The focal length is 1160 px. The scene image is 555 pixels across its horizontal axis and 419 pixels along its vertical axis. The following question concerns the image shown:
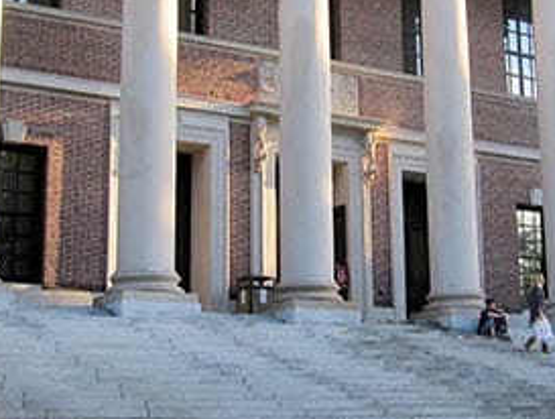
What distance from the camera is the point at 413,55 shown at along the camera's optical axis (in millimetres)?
26987

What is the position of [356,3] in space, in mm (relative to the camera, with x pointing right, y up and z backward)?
(1802, 4679, -26100)

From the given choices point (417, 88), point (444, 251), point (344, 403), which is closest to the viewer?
point (344, 403)

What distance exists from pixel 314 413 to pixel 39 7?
1205 cm

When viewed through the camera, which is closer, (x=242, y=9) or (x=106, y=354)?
(x=106, y=354)

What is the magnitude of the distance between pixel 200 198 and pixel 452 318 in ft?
19.8

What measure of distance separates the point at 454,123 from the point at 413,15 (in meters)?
6.71

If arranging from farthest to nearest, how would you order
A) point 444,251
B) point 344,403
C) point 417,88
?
point 417,88, point 444,251, point 344,403

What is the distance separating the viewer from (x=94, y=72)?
22.8 m

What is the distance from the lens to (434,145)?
21472 millimetres

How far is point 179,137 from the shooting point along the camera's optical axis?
76.9ft

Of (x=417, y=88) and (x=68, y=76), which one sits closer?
(x=68, y=76)

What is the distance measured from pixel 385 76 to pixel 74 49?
7211 mm

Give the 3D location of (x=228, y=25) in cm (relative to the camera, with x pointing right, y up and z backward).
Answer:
(-103, 389, -2448)

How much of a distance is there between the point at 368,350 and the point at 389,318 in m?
7.59

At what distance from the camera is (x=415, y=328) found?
65.9 ft

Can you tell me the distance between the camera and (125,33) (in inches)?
741

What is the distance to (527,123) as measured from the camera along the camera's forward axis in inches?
1115

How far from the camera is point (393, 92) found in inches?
1030

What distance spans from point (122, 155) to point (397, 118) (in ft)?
30.9

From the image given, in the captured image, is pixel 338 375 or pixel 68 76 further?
pixel 68 76

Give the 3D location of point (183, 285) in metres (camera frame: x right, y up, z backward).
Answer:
(-1.88, -1.54, -23.45)

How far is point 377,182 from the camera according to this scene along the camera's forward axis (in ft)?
84.2
